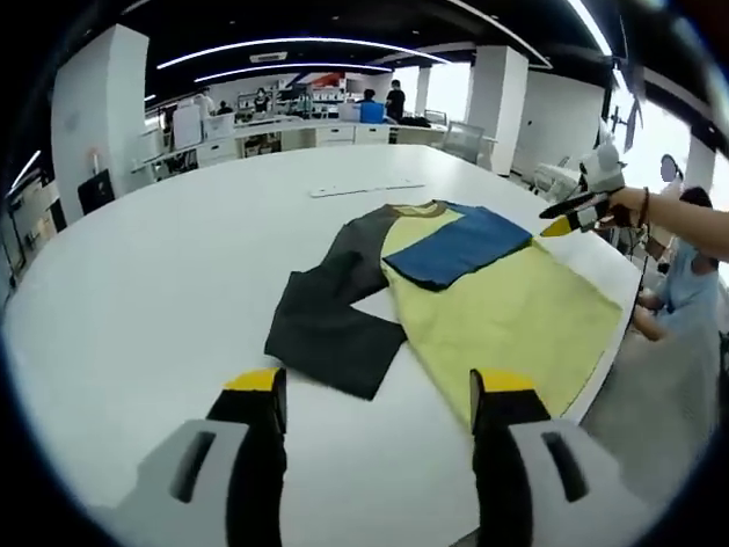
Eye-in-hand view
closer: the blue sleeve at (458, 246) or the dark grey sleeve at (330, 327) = the dark grey sleeve
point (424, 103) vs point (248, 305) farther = point (424, 103)
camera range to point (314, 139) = 213.4 centimeters
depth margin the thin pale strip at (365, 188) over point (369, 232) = 17.4 centimeters
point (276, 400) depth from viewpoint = 8.7 centimeters
